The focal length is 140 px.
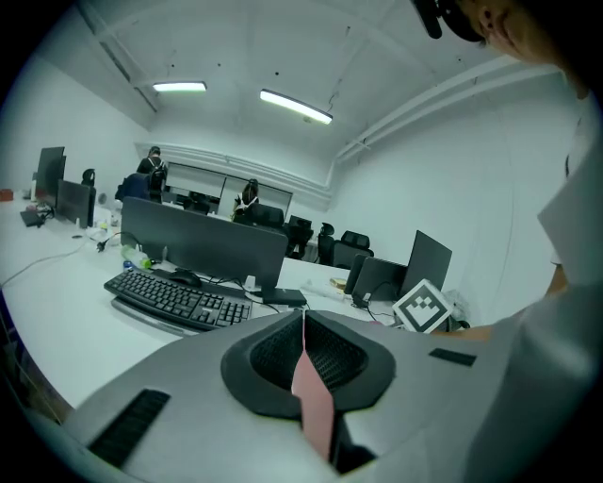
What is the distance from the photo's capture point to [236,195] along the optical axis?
10.810ft

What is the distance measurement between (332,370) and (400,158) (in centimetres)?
258.5

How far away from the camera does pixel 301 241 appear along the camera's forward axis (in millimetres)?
2932

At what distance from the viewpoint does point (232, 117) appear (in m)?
2.473

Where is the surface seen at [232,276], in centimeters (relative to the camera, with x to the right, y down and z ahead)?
(-29.3, 14.8, 54.7)

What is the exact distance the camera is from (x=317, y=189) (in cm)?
332.3

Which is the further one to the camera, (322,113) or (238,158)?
(238,158)

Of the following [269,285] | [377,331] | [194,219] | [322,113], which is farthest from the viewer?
[322,113]

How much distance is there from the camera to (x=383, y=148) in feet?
6.856

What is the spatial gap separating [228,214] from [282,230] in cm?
269.7

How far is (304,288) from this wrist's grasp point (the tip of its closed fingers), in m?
0.638

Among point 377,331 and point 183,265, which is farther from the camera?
point 183,265

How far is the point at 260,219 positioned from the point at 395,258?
64.87 inches

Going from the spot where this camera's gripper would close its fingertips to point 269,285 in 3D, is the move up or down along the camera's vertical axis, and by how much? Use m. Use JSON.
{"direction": "down", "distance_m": 0.137}

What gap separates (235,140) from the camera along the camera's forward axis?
2.620 metres

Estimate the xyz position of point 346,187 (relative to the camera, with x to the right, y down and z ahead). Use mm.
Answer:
(1000, -1249, 3096)

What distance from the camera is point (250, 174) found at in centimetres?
311.3

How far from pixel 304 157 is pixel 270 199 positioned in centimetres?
134.8

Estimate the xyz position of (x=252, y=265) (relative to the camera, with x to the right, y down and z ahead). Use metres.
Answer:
(-0.203, 0.099, 0.559)

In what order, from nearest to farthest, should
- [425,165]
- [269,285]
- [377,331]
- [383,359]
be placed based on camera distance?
[383,359], [377,331], [269,285], [425,165]

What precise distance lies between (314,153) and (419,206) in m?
2.567

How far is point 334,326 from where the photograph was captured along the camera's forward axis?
79mm

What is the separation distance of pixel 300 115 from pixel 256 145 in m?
1.133

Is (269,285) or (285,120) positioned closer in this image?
(269,285)

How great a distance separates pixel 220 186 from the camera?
3171mm

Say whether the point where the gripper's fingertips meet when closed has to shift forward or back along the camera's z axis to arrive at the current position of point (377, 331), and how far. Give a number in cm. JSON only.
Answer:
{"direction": "back", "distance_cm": 4.1}

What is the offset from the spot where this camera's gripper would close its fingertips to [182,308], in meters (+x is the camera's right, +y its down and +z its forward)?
(-0.311, 0.115, 0.166)
